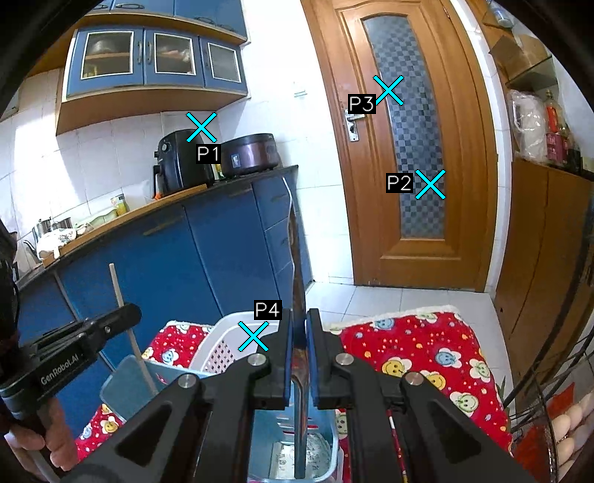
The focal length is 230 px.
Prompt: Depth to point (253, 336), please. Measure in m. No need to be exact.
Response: 0.30 m

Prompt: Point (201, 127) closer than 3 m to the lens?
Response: yes

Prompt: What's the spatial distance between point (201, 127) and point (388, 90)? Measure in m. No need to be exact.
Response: 1.14 m

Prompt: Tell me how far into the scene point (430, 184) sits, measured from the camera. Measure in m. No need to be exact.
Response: 0.97 m

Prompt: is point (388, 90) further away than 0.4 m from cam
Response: yes

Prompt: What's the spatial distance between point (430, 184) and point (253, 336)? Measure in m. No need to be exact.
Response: 1.11 m

